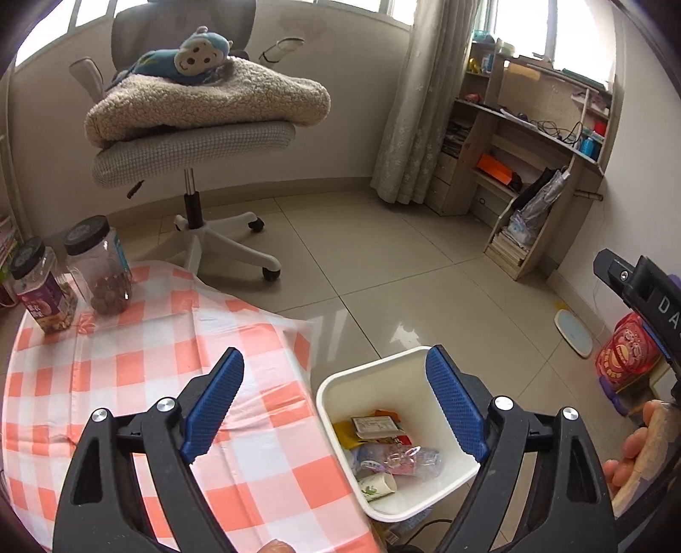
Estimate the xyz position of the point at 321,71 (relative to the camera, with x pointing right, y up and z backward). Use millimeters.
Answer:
(-64, 1022, -974)

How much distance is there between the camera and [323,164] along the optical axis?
53.14 inches

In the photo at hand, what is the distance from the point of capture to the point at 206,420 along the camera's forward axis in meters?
0.071

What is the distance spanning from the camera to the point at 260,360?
0.355m

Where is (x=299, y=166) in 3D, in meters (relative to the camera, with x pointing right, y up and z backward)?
(-0.188, 0.613, -1.301)

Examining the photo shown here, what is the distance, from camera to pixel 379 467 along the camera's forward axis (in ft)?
1.342

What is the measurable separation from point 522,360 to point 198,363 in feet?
3.175

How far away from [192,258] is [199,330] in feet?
1.442

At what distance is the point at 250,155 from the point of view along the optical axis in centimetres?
49.3

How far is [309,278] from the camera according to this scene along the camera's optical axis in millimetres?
898

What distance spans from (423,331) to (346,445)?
1.536 ft

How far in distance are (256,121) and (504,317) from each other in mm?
1060

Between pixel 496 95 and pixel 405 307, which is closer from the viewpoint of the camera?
pixel 405 307

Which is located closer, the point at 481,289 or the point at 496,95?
the point at 481,289

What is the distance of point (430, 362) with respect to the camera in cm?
10.6

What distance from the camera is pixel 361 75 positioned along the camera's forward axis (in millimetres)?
1055
